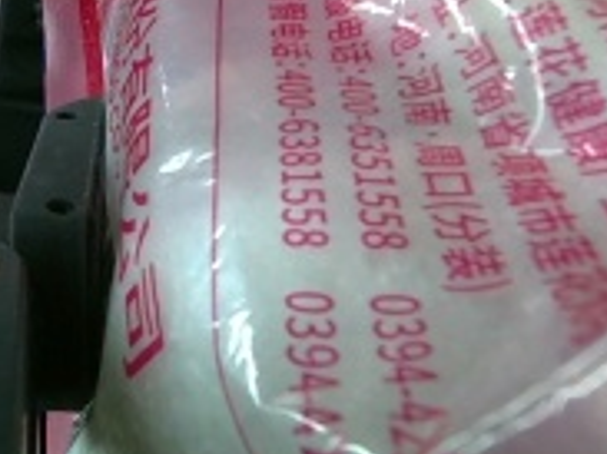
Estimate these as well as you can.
Query: For this image, determine the depth of pixel column 190, row 349. No need to be exact.
Result: 7 cm.
Query: what is distance of pixel column 598, row 429 to the camera
No need to be exact.
Result: 7 cm.
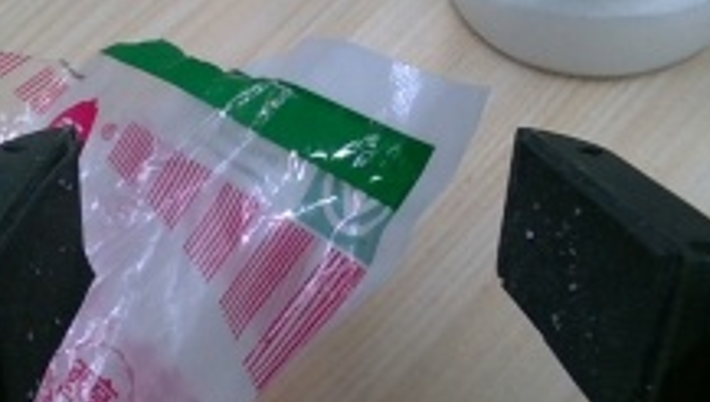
Query: For this image, determine the depth of pixel column 332, row 276. No need to be exact.
Result: 12 cm.
Query: what is distance of pixel column 109, row 354 to the camera
No need to be exact.
Result: 12 cm.
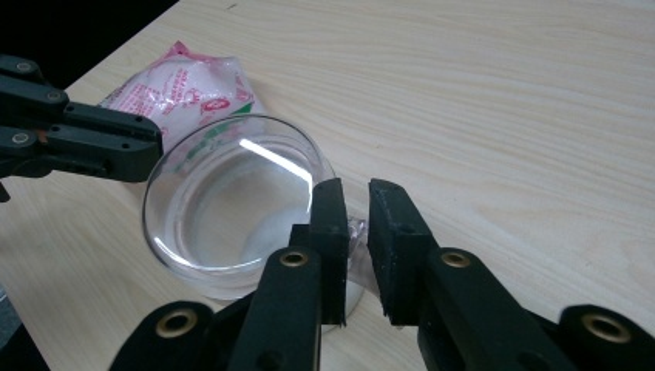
Query: For this image, determine the depth of pixel column 467, row 56. No need to be exact.
Result: 29 cm.
Query: what is distance of pixel column 433, row 65 to the camera
No need to be exact.
Result: 30 cm.
